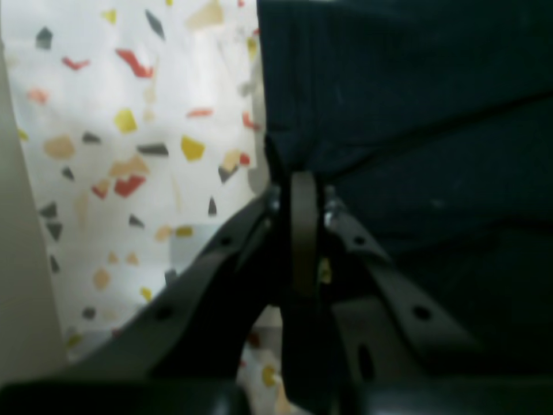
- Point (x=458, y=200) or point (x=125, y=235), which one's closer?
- Point (x=458, y=200)
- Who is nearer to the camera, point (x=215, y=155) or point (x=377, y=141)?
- Point (x=377, y=141)
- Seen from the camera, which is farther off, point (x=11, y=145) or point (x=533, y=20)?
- Point (x=11, y=145)
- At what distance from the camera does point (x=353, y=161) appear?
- 14.4 cm
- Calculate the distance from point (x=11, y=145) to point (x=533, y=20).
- 26.4 cm
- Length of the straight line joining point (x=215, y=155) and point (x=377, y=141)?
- 8.1 cm
